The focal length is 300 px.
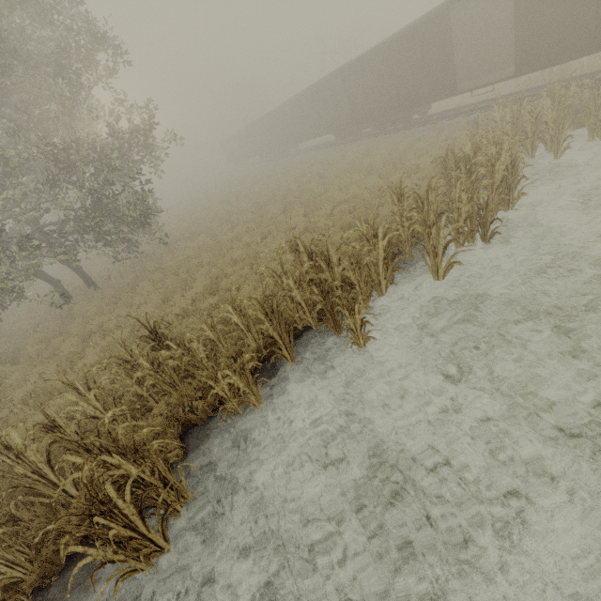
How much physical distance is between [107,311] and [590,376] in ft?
47.4

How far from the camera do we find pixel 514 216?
25.1ft

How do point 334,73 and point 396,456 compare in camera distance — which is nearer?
point 396,456

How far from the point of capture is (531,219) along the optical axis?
23.9ft

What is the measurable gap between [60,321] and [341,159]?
19.4 metres

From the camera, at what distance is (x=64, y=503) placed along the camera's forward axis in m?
4.91

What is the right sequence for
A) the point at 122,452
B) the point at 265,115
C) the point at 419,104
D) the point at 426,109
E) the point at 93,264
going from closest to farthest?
the point at 122,452 → the point at 419,104 → the point at 426,109 → the point at 93,264 → the point at 265,115

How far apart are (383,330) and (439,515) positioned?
10.4 ft

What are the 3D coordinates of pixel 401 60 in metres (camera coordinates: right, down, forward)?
(5.57, -13.25, 16.59)

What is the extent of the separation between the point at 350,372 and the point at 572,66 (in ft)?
72.8

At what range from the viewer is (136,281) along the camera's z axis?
13.5m

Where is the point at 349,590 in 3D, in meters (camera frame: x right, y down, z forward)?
(0.52, 3.03, 3.14)

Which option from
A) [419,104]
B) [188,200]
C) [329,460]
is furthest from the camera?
[188,200]

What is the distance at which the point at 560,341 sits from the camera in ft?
14.9

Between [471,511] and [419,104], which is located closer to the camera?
[471,511]

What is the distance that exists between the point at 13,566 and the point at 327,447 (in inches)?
179

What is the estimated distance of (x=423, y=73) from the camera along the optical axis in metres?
16.0

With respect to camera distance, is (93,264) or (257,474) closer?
(257,474)

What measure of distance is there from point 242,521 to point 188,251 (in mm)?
12681

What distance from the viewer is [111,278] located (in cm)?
1652

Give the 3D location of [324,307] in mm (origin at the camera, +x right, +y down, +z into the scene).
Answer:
(444, 131, 5574)

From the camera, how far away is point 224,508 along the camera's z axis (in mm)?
4191

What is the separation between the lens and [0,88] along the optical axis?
10.3m
